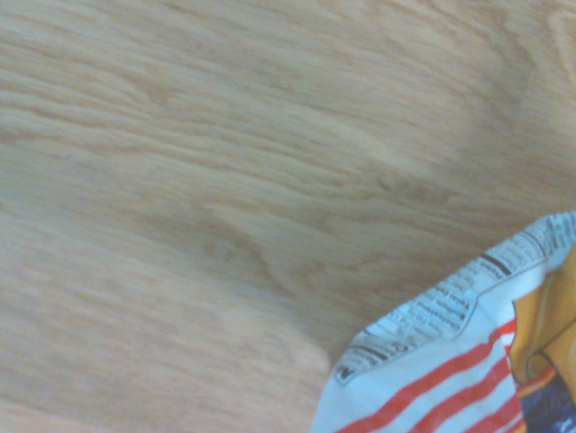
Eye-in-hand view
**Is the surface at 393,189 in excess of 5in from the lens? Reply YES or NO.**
YES

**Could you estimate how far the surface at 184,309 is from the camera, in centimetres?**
20.1cm from the camera.

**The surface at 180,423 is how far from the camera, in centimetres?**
Maybe 20.0cm.

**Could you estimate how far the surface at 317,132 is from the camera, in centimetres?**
I'd estimate 21.3cm.

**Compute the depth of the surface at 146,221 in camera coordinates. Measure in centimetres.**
It's about 19.8cm away.

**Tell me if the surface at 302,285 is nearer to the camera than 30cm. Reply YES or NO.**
YES

